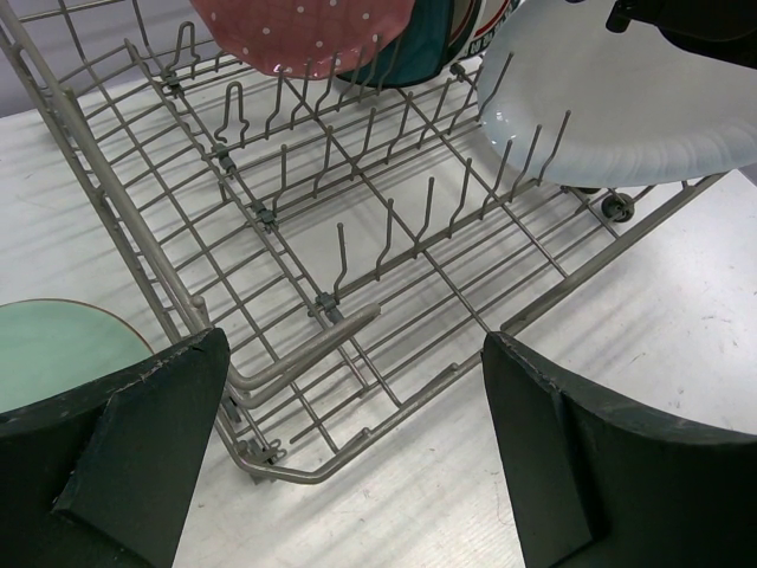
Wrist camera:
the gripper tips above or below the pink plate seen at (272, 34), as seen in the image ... below
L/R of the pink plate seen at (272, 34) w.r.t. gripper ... left
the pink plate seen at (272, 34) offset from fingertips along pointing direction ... 37.1cm
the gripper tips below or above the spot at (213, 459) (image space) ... above
